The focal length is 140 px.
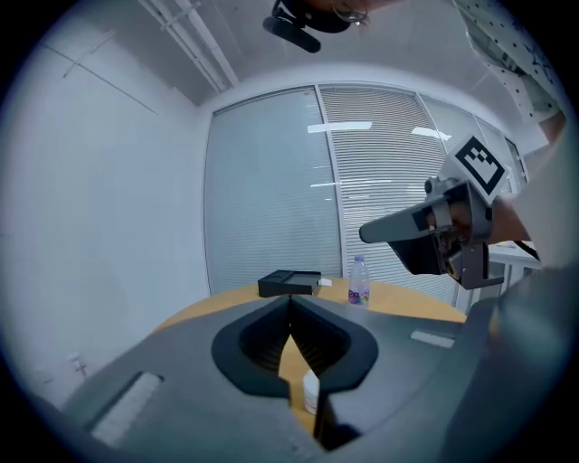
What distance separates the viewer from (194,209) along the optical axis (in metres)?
1.07

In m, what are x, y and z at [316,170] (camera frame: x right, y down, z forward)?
(0.194, -0.431, 0.936)

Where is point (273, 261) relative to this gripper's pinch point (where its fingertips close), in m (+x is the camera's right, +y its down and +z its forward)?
(-0.123, 0.182, 0.856)

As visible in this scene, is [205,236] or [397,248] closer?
[397,248]

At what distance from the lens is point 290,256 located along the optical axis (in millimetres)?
947

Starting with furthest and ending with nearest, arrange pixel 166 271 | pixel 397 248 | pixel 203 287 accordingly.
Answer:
pixel 203 287 > pixel 166 271 > pixel 397 248

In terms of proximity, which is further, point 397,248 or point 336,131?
point 336,131

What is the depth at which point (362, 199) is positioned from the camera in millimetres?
879

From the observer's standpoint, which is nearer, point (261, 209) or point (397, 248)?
point (397, 248)

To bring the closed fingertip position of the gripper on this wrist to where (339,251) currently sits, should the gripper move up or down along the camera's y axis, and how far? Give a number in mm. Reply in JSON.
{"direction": "down", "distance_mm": 101}

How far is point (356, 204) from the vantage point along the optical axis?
2.904 ft

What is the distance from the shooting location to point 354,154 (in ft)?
2.92

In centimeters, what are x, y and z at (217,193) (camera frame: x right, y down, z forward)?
(-61.3, -31.1, 106.0)

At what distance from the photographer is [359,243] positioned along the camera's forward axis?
0.88m

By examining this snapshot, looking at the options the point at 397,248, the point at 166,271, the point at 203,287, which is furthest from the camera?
the point at 203,287

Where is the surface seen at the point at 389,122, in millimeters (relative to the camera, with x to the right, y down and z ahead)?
(869, -934, 838)

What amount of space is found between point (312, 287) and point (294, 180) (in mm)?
739

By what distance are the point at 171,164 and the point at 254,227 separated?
100.1 centimetres

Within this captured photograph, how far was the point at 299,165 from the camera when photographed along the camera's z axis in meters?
0.96

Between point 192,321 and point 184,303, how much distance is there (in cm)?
130.8

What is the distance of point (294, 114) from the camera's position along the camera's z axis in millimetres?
977

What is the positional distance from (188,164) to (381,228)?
61.91 inches

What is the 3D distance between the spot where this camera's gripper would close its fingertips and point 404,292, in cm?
67.4

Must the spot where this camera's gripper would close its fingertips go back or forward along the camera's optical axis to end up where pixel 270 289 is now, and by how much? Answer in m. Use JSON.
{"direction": "forward", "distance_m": 0.474}

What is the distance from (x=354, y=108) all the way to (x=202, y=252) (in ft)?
6.06

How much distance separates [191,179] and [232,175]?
44.9 centimetres

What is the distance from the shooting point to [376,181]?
0.86m
